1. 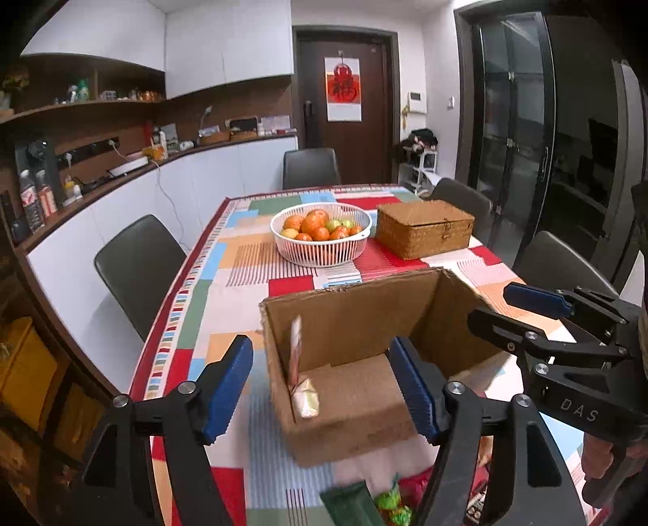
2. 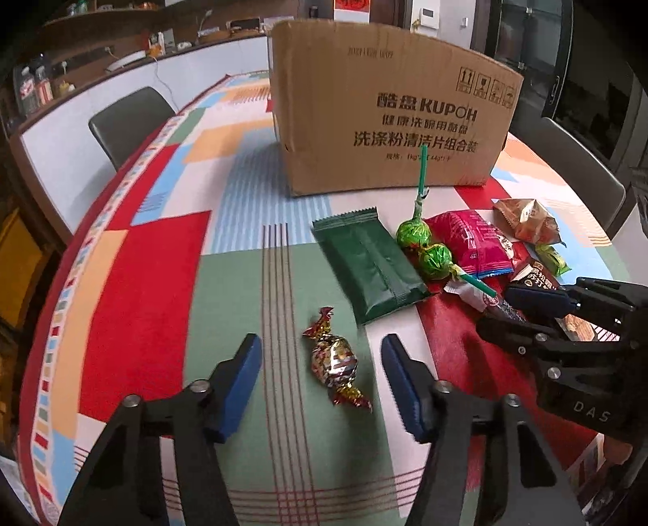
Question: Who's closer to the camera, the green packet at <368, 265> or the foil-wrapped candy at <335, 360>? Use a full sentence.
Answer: Between the green packet at <368, 265> and the foil-wrapped candy at <335, 360>, the one more in the foreground is the foil-wrapped candy.

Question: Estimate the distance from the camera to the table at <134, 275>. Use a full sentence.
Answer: The scene depth at the table at <134, 275> is 16.3cm.

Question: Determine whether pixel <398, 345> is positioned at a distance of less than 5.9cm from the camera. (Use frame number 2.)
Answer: no

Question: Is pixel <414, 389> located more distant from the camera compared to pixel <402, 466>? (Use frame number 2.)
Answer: no

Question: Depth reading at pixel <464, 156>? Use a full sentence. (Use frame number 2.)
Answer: Relative to the camera, pixel <464, 156> sits at a depth of 19.7cm.

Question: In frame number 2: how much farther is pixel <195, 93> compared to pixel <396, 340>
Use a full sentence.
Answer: The distance from the camera to pixel <195, 93> exceeds that to pixel <396, 340> by 129.6cm.

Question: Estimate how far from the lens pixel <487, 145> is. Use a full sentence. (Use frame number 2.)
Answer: Along the camera's viewing axis, pixel <487, 145> is 18.7cm out.

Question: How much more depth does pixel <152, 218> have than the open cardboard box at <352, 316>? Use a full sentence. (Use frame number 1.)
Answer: The distance from the camera to pixel <152, 218> minus the distance to the open cardboard box at <352, 316> comes out to 47.1cm.

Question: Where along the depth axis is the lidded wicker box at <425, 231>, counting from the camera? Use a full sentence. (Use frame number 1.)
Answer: The lidded wicker box at <425, 231> sits 55.1cm from the camera.

